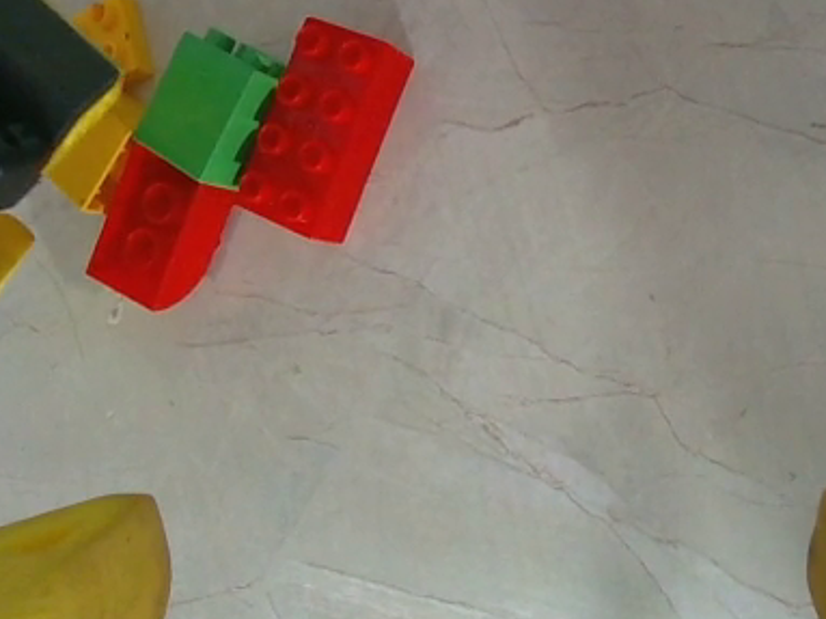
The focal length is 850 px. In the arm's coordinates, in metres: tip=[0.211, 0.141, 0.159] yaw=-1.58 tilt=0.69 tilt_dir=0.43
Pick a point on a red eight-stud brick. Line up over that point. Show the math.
Red eight-stud brick: pixel (328, 126)
Spot straight below the gripper: (665, 426)
Offset right in the image ~ -0.094 m
Offset up in the image ~ 0.087 m
Image right, in the arm's axes = (cos(yaw), sin(yaw)) = (cos(-1.58), sin(-1.58)) = (-0.009, -1.000)
Image up, in the arm's axes = (-sin(yaw), cos(yaw)) = (1.000, -0.009)
Move = offset right * image right + offset up * image up = -0.094 * (-0.009, -1.000) + 0.087 * (1.000, -0.009) = (0.088, 0.093) m
Target = tip + move = (0.211, 0.141) + (0.088, 0.093) = (0.299, 0.234) m
Length of the move = sqrt(0.088**2 + 0.093**2) = 0.128 m
Lined up to begin with (within 0.02 m)? 0.128 >= 0.02, so no
